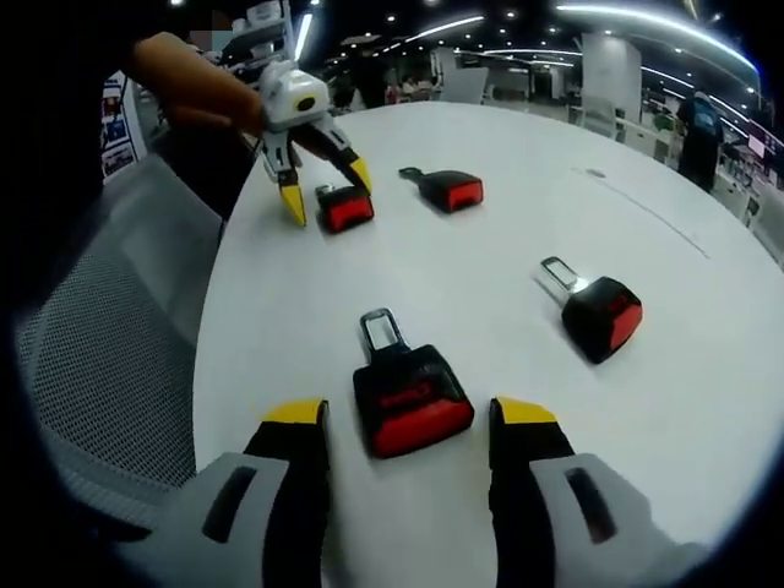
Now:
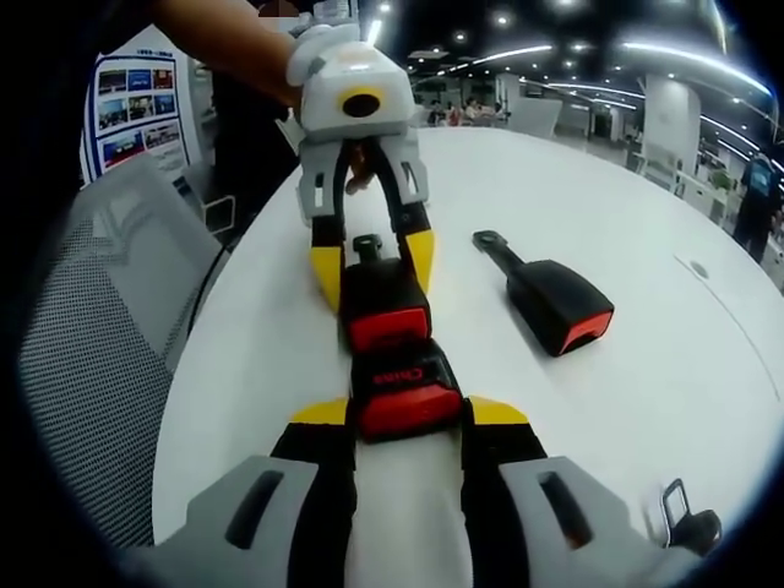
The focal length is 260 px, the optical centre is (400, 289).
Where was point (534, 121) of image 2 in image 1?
[465, 90]
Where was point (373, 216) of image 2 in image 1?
[329, 176]
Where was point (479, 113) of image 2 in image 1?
[416, 88]
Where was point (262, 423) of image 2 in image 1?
[281, 275]
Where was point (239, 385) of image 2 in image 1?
[261, 268]
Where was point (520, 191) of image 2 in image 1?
[438, 144]
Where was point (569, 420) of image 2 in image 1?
[460, 236]
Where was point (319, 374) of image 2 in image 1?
[312, 245]
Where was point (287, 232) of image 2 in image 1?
[268, 198]
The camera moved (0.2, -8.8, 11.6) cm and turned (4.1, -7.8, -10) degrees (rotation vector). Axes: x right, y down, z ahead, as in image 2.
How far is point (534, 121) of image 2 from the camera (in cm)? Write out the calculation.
Match in image 1: (465, 90)
Lens distortion: too large to triangulate
Depth ~ 113.6 cm
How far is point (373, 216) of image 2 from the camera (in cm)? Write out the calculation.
Match in image 1: (329, 176)
Lens distortion: too large to triangulate
Depth ~ 31.6 cm
